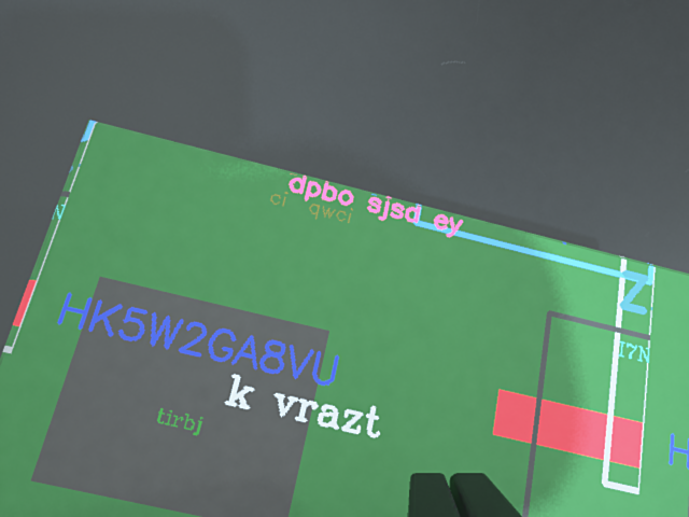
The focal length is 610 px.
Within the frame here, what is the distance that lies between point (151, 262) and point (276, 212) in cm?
2.4

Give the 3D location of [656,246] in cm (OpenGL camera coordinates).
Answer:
(9.5, 0.4, -18.6)

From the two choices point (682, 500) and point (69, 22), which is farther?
point (69, 22)

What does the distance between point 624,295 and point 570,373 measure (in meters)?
0.02

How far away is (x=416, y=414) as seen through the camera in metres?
0.11

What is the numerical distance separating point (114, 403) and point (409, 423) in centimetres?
5.1

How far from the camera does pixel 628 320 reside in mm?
120

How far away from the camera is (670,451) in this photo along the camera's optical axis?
11.5 centimetres

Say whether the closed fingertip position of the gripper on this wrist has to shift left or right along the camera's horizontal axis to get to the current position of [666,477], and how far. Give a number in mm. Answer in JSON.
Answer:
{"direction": "right", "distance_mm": 44}

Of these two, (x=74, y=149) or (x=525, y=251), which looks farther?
(x=74, y=149)

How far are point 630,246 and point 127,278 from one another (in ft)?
0.48

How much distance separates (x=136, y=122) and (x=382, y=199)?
9.0 cm

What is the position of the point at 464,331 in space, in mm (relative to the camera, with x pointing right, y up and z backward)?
(23, -14, -115)

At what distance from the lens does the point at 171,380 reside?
10.6 cm

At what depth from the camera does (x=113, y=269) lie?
109 millimetres

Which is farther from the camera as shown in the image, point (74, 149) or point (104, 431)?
point (74, 149)

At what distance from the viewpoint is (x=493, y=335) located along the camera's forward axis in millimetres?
116

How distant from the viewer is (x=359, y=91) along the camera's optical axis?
18.6cm

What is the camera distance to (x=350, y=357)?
4.37 inches

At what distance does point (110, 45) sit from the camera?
178 millimetres

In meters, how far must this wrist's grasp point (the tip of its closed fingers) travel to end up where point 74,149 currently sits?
0.14

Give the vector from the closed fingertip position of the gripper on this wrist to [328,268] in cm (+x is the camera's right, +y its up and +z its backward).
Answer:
(-1.8, 3.5, -2.2)

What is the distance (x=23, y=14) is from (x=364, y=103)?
0.10 meters

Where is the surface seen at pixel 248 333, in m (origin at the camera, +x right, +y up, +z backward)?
(-0.017, -0.013, -0.109)
